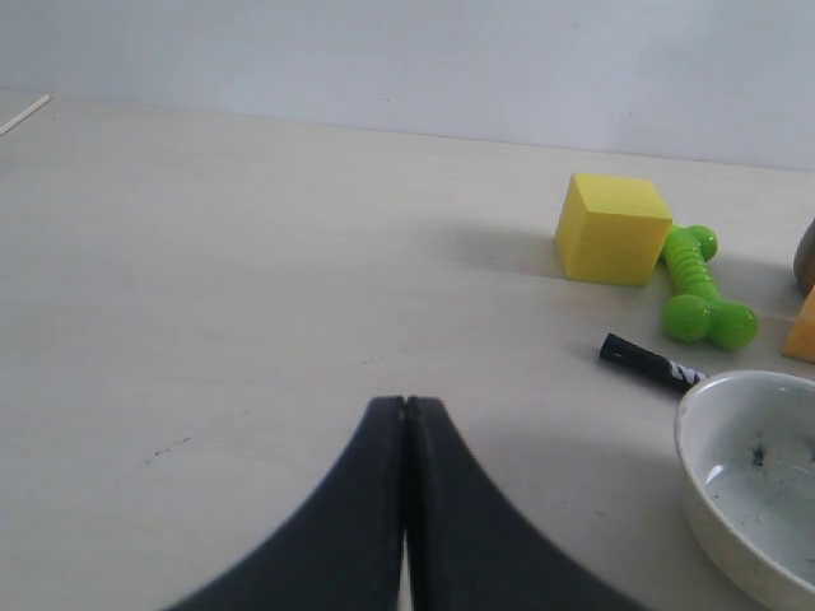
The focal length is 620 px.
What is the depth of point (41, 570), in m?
0.264
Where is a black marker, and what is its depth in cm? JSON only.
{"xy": [618, 350], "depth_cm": 38.5}
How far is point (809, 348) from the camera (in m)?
0.410
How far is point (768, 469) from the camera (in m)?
0.319
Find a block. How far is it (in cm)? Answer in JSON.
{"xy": [615, 222], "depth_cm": 43.5}
